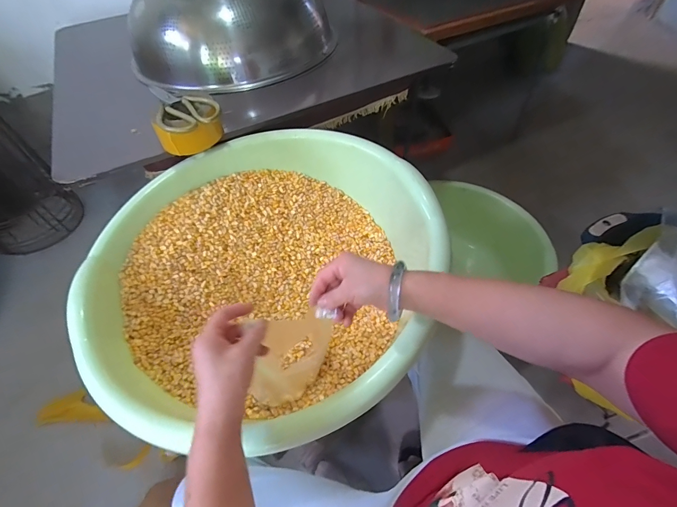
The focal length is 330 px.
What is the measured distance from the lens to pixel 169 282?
0.589m

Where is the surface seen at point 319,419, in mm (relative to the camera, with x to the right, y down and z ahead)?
(-22, 191, 383)

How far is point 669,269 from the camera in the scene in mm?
524

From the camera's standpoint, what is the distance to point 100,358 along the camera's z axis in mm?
443

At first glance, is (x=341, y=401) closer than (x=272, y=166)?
Yes

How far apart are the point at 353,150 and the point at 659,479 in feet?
1.963

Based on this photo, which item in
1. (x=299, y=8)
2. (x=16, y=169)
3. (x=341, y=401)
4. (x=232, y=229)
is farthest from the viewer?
(x=16, y=169)

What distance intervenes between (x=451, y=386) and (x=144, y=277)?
1.769 feet

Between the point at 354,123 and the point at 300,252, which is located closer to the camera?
the point at 300,252

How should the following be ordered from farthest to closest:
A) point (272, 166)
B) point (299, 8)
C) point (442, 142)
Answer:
point (442, 142) → point (299, 8) → point (272, 166)

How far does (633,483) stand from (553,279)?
543 mm

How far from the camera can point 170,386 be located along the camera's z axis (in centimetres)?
49.8

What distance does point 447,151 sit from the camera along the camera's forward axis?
1.790 m

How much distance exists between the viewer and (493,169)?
1.784 m

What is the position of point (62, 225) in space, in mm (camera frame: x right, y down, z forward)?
(-1142, -116, 1387)

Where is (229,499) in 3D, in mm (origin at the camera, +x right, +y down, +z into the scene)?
(-90, 203, 276)

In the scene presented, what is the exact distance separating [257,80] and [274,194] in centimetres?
38.6

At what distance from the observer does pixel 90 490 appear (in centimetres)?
83.2

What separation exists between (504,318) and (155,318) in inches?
20.47

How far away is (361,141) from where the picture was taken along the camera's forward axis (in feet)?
2.112

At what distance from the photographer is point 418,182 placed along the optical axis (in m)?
0.544

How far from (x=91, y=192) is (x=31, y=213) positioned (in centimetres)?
23.0

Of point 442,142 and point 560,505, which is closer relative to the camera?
point 560,505
